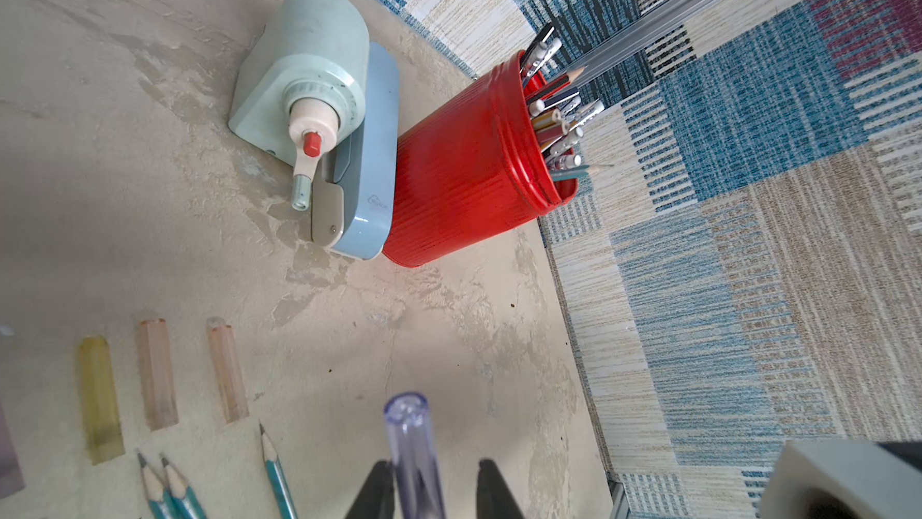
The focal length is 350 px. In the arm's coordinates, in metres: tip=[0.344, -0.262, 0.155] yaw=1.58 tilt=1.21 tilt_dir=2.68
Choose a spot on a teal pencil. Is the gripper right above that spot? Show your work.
Teal pencil: pixel (164, 512)
Going straight down, the gripper lands at: (440, 478)
Offset right in the image ≈ -0.025 m
Offset up in the image ≈ -0.010 m
Image right, in the arm's axes = (cos(yaw), sin(yaw)) = (cos(1.58), sin(1.58)) = (-0.009, 1.000)
Image up, in the arm's axes = (-sin(yaw), cos(yaw)) = (-1.000, -0.009)
Move = offset right × image right + offset up × image up = -0.025 × (-0.009, 1.000) + (-0.010) × (-1.000, -0.009) = (0.010, -0.025) m
Goal = tip + move = (0.344, -0.262) + (0.010, -0.025) = (0.354, -0.287) m
Distance to move = √(0.010² + (-0.025)²) = 0.027 m
Lined up (within 0.02 m)? 0.027 ≥ 0.02, so no
